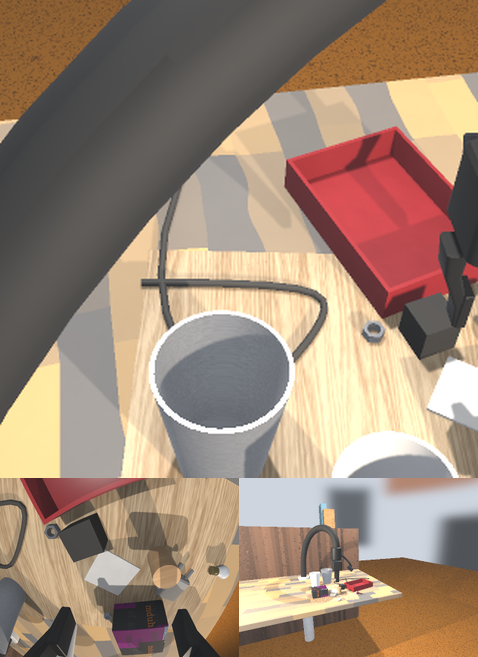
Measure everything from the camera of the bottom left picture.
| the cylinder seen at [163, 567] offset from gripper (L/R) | 1.4 inches right |
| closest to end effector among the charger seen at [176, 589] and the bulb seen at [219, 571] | the charger |
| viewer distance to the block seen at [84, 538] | 4.4 inches |
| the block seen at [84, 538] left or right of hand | left |
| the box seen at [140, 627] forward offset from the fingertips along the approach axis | 1.5 inches |
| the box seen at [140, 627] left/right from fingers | 0.8 inches right |
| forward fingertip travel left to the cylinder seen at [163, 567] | 1.5 inches |
